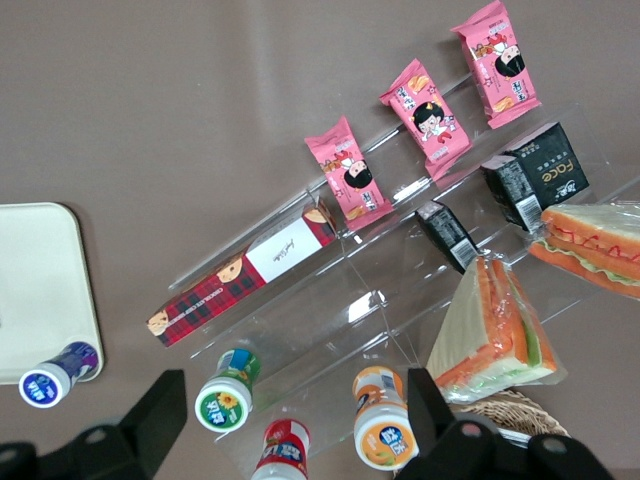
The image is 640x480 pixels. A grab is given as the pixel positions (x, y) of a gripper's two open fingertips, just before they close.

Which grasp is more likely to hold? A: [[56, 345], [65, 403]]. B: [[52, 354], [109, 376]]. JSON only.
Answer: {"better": "A", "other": "finger_hits_object"}

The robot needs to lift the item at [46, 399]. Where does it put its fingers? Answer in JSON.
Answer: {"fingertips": [[36, 355], [76, 396]]}

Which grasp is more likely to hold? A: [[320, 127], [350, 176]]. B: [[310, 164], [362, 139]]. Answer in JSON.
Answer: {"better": "B", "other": "finger_hits_object"}

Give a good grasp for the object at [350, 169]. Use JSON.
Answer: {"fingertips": [[305, 159], [377, 168]]}

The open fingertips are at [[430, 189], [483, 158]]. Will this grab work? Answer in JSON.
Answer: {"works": false, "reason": "slips"}

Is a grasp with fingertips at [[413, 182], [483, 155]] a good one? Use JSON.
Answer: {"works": false, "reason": "slips"}

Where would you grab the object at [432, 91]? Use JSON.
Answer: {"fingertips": [[395, 142], [451, 100]]}

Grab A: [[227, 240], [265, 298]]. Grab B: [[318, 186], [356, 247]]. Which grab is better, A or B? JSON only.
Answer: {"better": "A", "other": "off_balance"}

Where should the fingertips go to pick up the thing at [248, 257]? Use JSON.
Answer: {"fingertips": [[226, 250], [259, 293]]}

